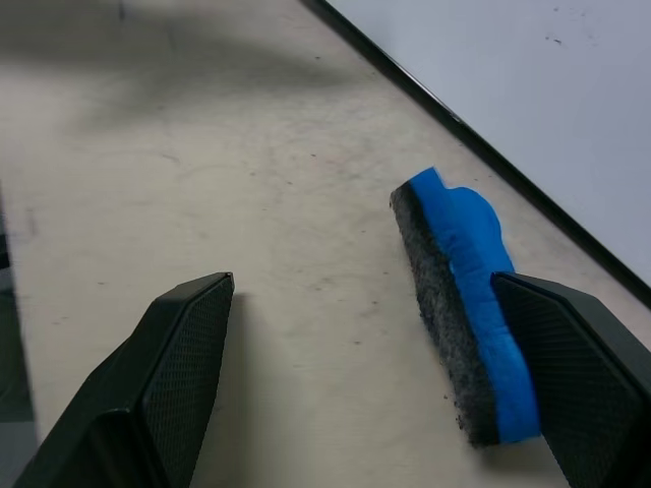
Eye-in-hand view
Looking at this photo, is the point at column 162, row 467 or the eraser at column 462, row 296 farther from where the picture was taken? Return JSON.
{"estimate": "eraser at column 462, row 296"}
Which is farther away in this picture, the point at column 172, row 372 or the point at column 437, row 216? Return JSON.
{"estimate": "point at column 437, row 216"}
Based on this photo, what's the distance between the point at column 253, row 416 and the eraser at column 462, row 296 (cm)? Return JSON.
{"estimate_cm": 5.6}
Could you estimate how far the point at column 326, row 52 is from the camera (cm)? Return JSON.
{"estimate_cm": 19.1}
Guess how far the point at column 253, row 416 is from the lens. Answer in cm. Return JSON.
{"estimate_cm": 9.0}
How far away from the viewer does the point at column 196, row 181 sit (cm)? Return JSON.
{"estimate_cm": 13.2}
